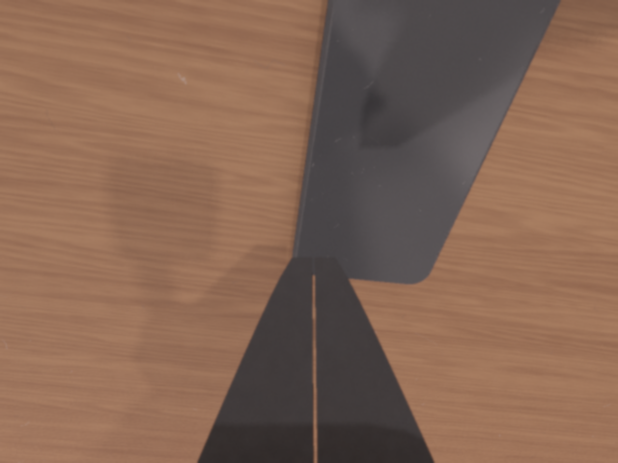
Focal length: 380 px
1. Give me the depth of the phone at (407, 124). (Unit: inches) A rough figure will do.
6 in.
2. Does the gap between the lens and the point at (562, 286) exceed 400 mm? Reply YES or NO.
NO.
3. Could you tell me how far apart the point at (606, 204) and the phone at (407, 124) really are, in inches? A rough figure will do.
4 in.
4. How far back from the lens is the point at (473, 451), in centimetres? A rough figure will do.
35 cm.
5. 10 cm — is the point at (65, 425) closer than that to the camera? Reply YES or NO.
NO.
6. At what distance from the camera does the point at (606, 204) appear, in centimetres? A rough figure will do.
17 cm.
